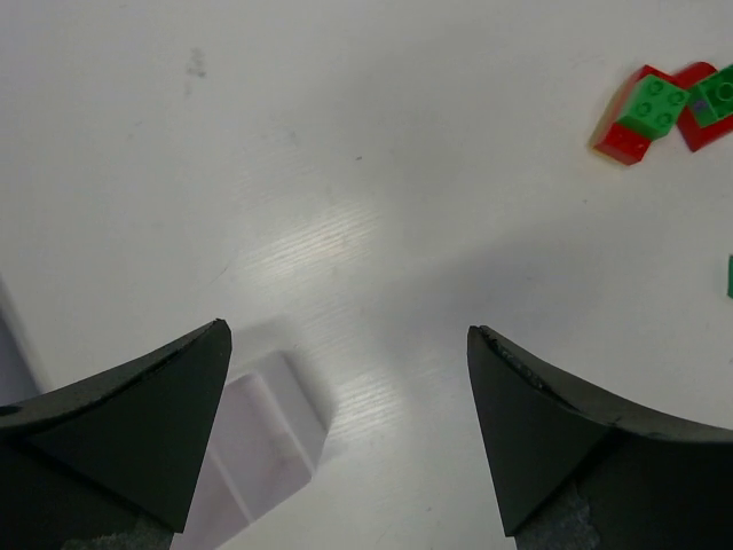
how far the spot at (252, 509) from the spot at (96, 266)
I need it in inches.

9.9 in

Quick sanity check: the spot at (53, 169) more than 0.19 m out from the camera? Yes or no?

yes

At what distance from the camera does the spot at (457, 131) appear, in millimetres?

370 mm

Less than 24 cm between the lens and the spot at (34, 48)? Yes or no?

no

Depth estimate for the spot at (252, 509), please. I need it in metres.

0.311 m

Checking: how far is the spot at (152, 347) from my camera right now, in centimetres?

39.8 cm

